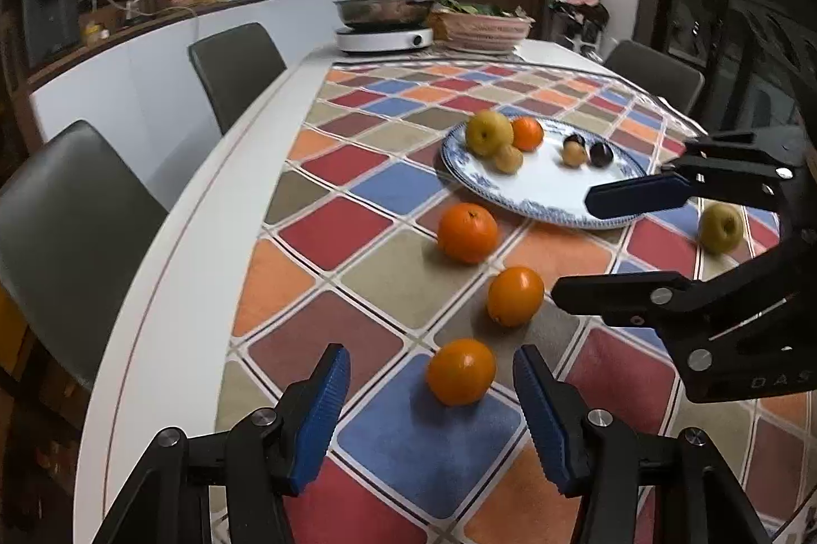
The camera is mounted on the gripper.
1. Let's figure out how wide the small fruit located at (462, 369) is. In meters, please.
0.033 m
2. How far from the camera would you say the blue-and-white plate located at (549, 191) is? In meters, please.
0.293 m
